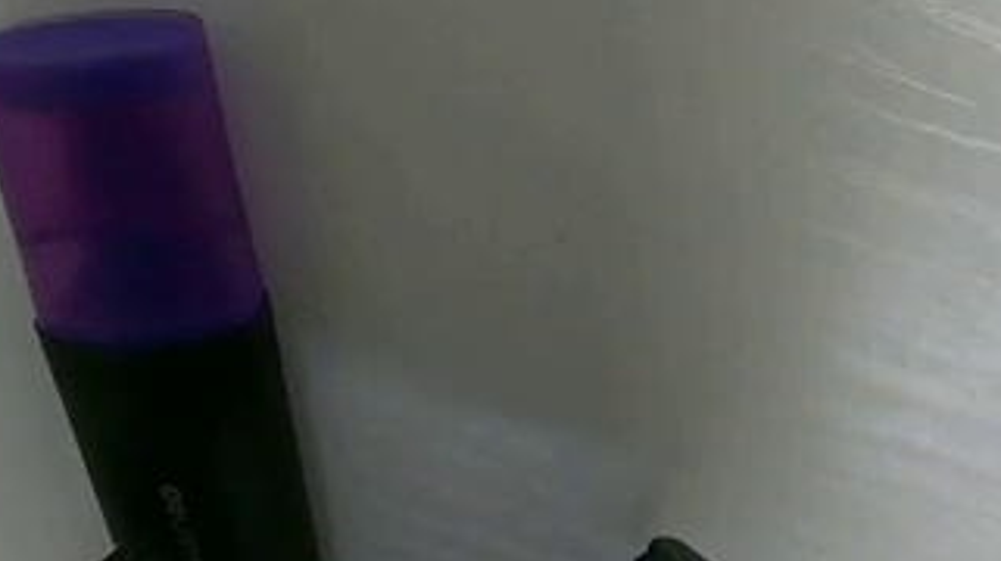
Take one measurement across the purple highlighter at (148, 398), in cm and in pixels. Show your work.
Real span ~ 2.5 cm
Edges: (72, 420), (279, 361)
Span in the image = sqrt((279 - 72)**2 + (420 - 361)**2) = 215 px
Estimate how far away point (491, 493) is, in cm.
15.5
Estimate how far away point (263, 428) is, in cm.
14.2
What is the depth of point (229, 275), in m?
0.132
